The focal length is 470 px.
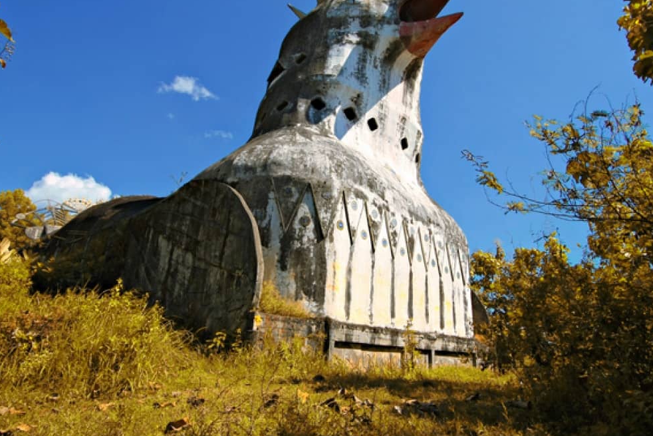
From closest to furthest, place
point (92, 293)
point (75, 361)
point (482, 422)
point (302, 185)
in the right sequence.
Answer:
point (482, 422) < point (75, 361) < point (92, 293) < point (302, 185)

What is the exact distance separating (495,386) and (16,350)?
5752mm

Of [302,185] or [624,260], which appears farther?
[302,185]

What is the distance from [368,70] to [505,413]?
9.39 m

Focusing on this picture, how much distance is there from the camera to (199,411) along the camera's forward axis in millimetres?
3819

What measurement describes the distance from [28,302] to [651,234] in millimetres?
6589

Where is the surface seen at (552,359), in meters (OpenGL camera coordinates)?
(1.98, -1.23, -4.20)

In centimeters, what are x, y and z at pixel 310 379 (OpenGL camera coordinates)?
(-20, -196, -586)

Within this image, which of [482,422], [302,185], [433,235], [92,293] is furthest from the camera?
[433,235]

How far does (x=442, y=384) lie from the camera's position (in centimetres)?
627

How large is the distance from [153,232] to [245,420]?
5.80 metres

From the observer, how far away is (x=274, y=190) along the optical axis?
8.42 m

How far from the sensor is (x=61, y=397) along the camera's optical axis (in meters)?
4.48

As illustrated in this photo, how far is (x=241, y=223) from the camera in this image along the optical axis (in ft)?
24.6

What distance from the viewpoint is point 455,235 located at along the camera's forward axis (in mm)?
11284

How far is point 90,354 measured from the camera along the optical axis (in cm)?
502

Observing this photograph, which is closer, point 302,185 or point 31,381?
point 31,381

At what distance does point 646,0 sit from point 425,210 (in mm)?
7363

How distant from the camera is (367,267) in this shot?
8.59 meters

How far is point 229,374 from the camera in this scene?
19.3 ft

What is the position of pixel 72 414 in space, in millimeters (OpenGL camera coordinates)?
(-2010, -1548, -3820)

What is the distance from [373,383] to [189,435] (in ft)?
10.3
